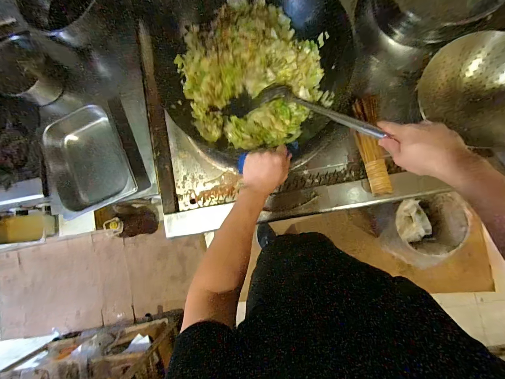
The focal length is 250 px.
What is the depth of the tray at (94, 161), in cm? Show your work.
Edges: (65, 115), (99, 208)
Physical span ~ 32.0 cm
Apparent span = sqrt((99 - 65)**2 + (208 - 115)**2) = 99 px
Depth = focal length * physical span / apparent span = 250 * 32.0 / 99 = 80.8 cm
